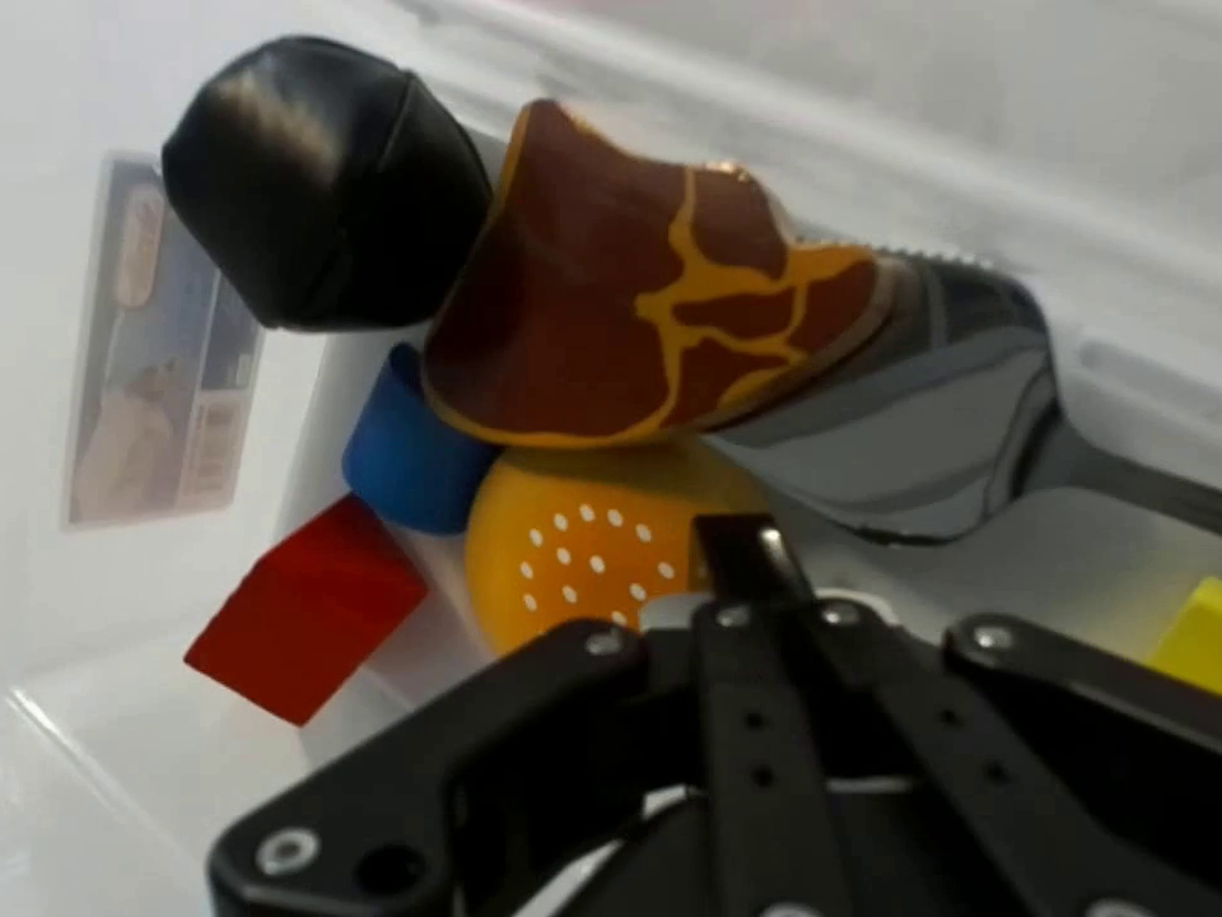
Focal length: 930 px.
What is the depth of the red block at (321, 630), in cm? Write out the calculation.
Actual size ~ 3.3 cm
Edges: (254, 565), (359, 666)
Size in the image = sqrt((359 - 254)**2 + (666 - 565)**2) = 146 px
Distance = focal length * actual size / size in the image = 930 * 3.3 / 146 = 21.0 cm
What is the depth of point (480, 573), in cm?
18.5
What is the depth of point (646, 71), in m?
0.182
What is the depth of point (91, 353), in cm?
20.0
